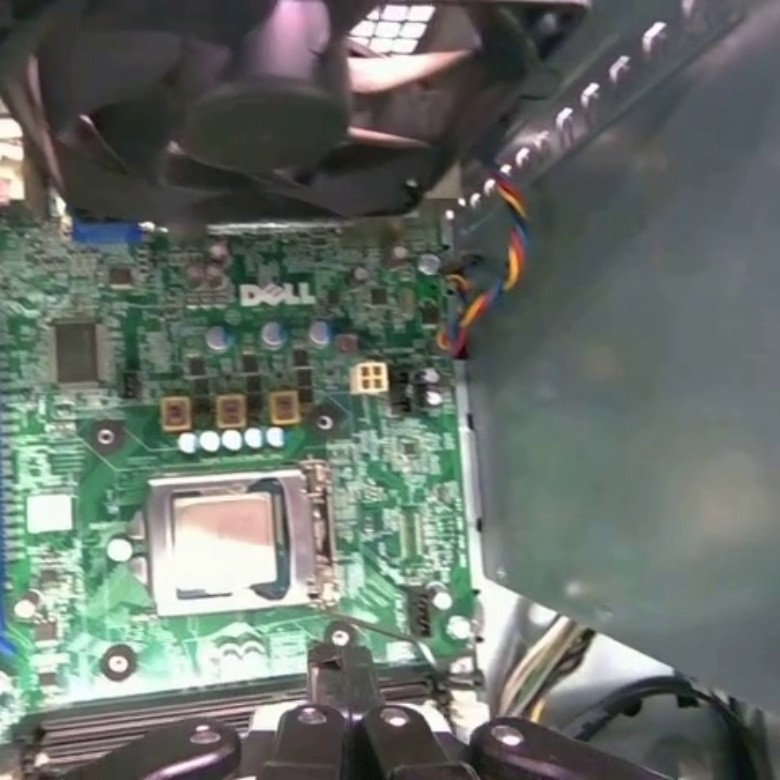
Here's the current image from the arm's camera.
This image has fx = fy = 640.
**what depth is the motherboard at (106, 439) at
(A) 21.8 centimetres
(B) 32.1 centimetres**
A

**Not the length, the width: how wide is the cpu at (223, 540)?
(A) 0.6 centimetres
(B) 2.7 centimetres
(C) 5.5 centimetres
(D) 1.3 centimetres**
C

**Which is farther out, the fan at (254, 98) or the cpu at (223, 540)?
(A) the fan
(B) the cpu**
B

